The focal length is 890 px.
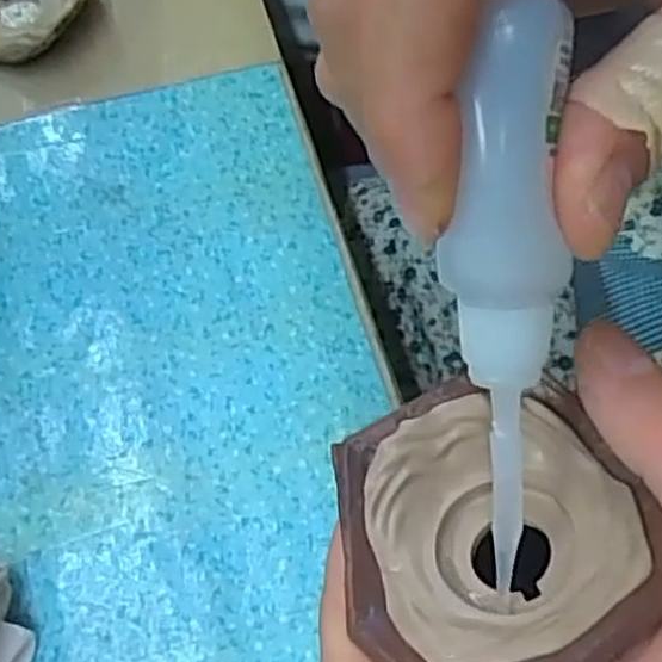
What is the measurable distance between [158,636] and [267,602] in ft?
0.099

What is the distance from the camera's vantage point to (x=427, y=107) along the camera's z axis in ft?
0.431

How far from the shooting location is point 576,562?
165 millimetres

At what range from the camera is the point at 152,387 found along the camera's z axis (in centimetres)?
25.9

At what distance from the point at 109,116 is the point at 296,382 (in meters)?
0.113

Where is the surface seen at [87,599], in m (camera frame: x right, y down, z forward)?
(-0.065, 0.072, 0.237)

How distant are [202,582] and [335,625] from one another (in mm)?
69

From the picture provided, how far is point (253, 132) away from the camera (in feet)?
0.962

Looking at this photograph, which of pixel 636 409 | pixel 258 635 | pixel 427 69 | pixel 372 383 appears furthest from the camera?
pixel 372 383

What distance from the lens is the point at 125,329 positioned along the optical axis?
0.870ft

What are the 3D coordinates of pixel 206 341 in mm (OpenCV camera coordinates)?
(-37, 3, 265)

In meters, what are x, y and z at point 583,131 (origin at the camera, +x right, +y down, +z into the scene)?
(0.040, -0.032, 0.144)

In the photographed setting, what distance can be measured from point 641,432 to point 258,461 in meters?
0.118

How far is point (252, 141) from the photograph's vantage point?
0.959 ft

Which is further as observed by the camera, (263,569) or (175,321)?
(175,321)

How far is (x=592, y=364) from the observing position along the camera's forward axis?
17.2 centimetres

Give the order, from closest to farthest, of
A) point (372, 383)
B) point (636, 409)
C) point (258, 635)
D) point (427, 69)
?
1. point (427, 69)
2. point (636, 409)
3. point (258, 635)
4. point (372, 383)

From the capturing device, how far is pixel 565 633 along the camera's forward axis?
0.157 metres

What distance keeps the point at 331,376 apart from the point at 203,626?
7.8 cm

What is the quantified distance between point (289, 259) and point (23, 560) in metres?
0.116

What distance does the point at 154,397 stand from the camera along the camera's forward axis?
0.257 m

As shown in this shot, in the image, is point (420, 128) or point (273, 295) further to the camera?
point (273, 295)

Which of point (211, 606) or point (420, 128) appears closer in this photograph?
point (420, 128)
